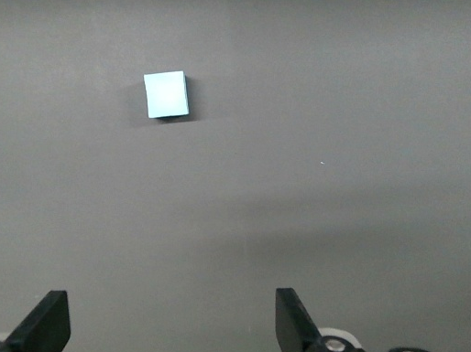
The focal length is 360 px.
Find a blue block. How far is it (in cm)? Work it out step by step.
Pixel: (166, 87)
Opposite edges: (163, 72), (168, 116)
Span in the image = sqrt((168 - 163)**2 + (116 - 72)**2) = 44 px
Actual span ~ 6.3 cm
Depth = focal length * actual span / span in the image = 360 * 6.3 / 44 = 51.5 cm
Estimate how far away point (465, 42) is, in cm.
55.0
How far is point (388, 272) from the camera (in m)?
0.61
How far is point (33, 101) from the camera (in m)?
0.57
